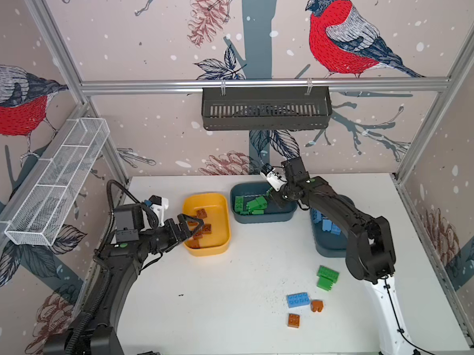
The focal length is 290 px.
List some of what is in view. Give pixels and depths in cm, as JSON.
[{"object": "green lego", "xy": [327, 273], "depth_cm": 94.2}, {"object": "long green lego brick", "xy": [239, 200], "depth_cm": 114.4}, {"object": "green lego", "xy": [324, 283], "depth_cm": 92.6}, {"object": "brown lego", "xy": [294, 320], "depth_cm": 84.0}]
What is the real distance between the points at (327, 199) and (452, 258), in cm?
57.2
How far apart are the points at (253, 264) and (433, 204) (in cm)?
70.1
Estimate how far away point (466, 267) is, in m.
0.906
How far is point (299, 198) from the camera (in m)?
0.808
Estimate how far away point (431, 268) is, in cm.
97.7
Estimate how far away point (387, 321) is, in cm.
64.7
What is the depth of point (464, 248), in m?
0.910
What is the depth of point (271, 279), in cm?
94.6
